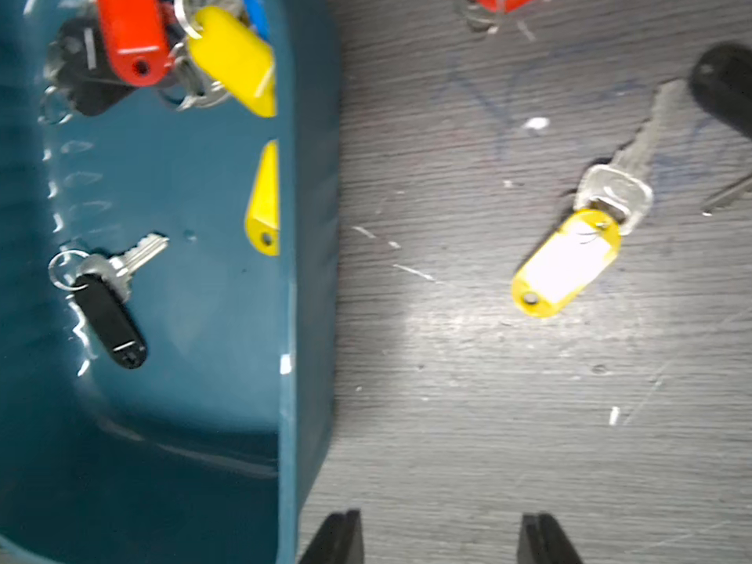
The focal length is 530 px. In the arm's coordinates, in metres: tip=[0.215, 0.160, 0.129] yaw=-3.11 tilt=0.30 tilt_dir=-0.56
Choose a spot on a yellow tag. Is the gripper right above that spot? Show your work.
Yellow tag: at (579, 251)
Spot straight below the gripper: (535, 285)
Error right in the image ≈ 0.015 m
Error up in the image ≈ 0.015 m
Image right, in the arm's axes = (cos(yaw), sin(yaw)) = (cos(-3.11), sin(-3.11)) = (-1.000, -0.032)
Image up, in the arm's axes = (-sin(yaw), cos(yaw)) = (0.032, -1.000)
Move = error right × image right + error up × image up = 0.015 × (-1.000, -0.032) + 0.015 × (0.032, -1.000) = (-0.015, -0.015) m
Goal = tip + move = (0.215, 0.160) + (-0.015, -0.015) = (0.200, 0.145) m
Length of the move = √((-0.015)² + (-0.015)²) = 0.021 m
Lined up (within 0.02 m)? 0.021 ≥ 0.02, so no
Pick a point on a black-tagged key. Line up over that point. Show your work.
Black-tagged key: at (751, 92)
Spot straight below the gripper: (535, 285)
Error right in the image ≈ 0.065 m
Error up in the image ≈ 0.069 m
Image right, in the arm's axes = (cos(yaw), sin(yaw)) = (cos(-3.11), sin(-3.11)) = (-1.000, -0.032)
Image up, in the arm's axes = (-sin(yaw), cos(yaw)) = (0.032, -1.000)
Move = error right × image right + error up × image up = 0.065 × (-1.000, -0.032) + 0.069 × (0.032, -1.000) = (-0.063, -0.071) m
Goal = tip + move = (0.215, 0.160) + (-0.063, -0.071) = (0.152, 0.089) m
Length of the move = √((-0.063)² + (-0.071)²) = 0.095 m
Lined up already (within 0.02 m)? 0.095 ≥ 0.02, so no
